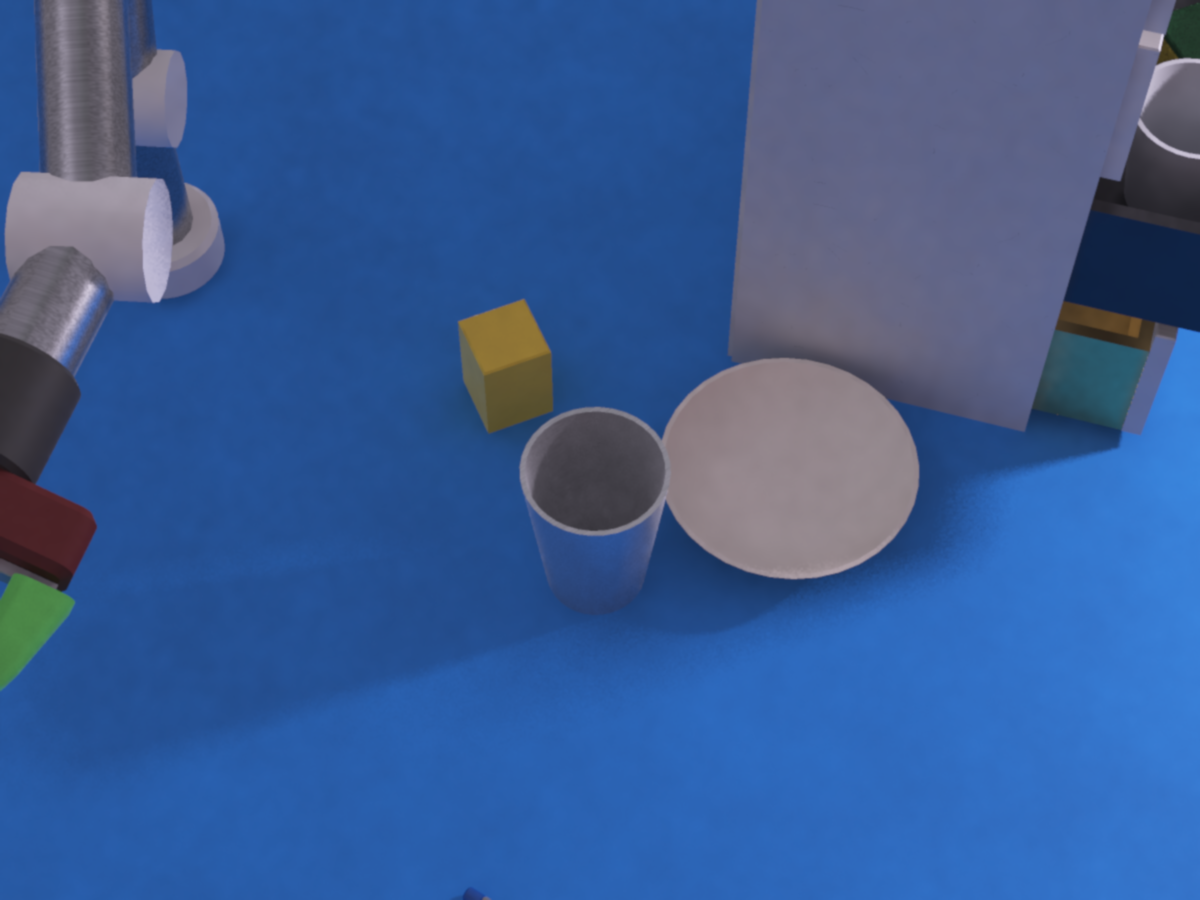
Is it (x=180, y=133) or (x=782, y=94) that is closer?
(x=782, y=94)

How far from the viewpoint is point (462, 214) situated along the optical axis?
147.4 centimetres

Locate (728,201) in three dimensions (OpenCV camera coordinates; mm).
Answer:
(85, -165, 1480)

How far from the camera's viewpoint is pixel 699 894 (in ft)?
4.006

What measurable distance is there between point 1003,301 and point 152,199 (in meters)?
0.513

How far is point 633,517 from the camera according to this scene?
4.308ft

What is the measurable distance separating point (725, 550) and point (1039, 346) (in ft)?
0.721

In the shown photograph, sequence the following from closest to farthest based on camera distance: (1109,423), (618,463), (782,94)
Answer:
(782,94), (618,463), (1109,423)

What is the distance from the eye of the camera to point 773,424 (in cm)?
137.7

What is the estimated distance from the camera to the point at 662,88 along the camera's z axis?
1.533m

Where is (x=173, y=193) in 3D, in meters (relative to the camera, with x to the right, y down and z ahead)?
(-0.265, -0.159, 1.383)

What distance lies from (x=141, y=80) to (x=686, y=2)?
443mm

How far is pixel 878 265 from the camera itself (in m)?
1.288

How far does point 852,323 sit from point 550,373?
7.28 inches

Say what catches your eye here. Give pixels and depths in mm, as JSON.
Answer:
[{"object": "cup", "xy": [595, 493], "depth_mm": 1312}]

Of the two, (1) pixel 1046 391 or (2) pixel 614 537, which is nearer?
(2) pixel 614 537

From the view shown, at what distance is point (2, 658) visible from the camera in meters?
0.947

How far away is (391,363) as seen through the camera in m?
1.410
